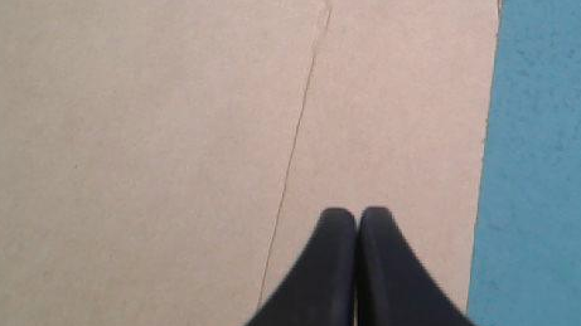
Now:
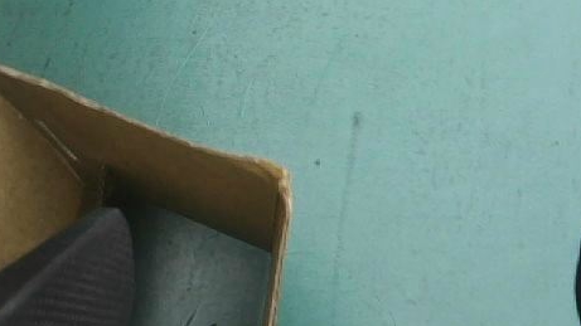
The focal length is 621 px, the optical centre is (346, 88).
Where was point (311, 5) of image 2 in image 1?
out of view
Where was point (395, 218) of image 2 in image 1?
[489, 140]
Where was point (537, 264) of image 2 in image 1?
out of view
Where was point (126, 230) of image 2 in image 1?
on the gripper
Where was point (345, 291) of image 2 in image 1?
[424, 209]
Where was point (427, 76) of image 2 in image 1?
out of view
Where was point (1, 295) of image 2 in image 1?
on the gripper
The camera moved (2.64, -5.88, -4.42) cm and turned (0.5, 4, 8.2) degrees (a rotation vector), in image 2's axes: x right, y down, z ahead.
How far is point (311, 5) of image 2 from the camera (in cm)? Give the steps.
Match in image 1: out of view, so can't triangulate
Depth ≈ 42.6 cm
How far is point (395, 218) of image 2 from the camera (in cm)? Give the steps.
Match in image 1: (489, 140)
Lens distortion: small
Without the rotation = (489, 140) rotated by (-0.5, -4, -8.2) degrees = (450, 127)
Parallax in y = 127 − 218 = -91 px
Pixels from centre = 127 − 88 = 39 px
Depth = (focal length × move down − pixels from centre × move ahead) / parallax = (621 × (-5.88) − 39 × (-4.42)) / (-91) = (-3651.48 − (-172.38)) / (-91) = -3479.1 / (-91) = 38.2 cm
